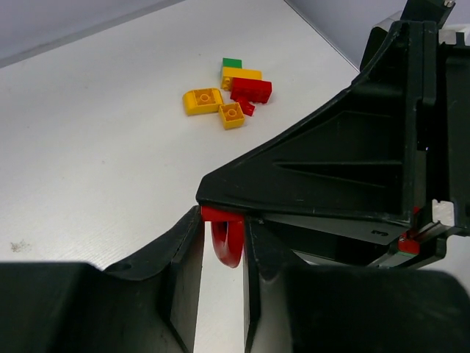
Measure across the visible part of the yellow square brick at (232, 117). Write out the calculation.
Real size ≈ 3.7 cm
Opposite edges: (229, 103), (234, 127)
Size in the image = √((234 − 229)² + (127 − 103)²) = 25 px
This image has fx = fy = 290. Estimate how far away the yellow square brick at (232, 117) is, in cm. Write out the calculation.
Distance = focal length × real size / size in the image = 290 × 3.7 / 25 = 42.9 cm
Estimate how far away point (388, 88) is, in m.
0.115
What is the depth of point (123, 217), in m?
0.369
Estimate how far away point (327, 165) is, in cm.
11.0
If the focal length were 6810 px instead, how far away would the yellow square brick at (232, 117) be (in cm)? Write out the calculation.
Distance = focal length × real size / size in the image = 6810 × 3.7 / 25 = 1007.9 cm
